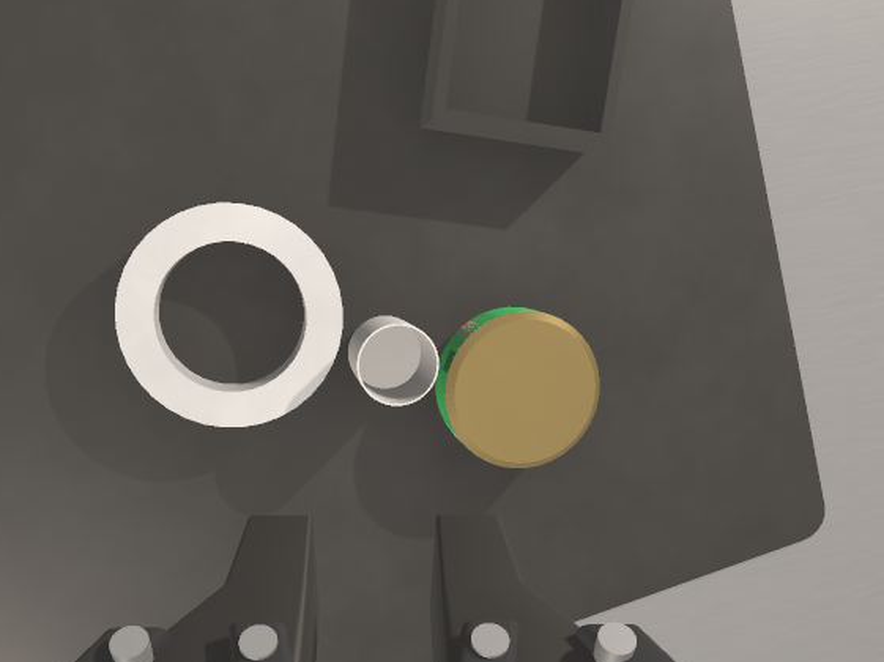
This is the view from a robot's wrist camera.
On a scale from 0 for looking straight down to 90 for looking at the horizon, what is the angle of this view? roughly 13 deg
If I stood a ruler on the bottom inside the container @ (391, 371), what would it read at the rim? roughly 1.7 inches
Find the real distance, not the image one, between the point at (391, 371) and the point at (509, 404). roughly 2.7 inches
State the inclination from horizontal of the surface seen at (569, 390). roughly 0 deg
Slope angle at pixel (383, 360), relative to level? roughly 0 deg
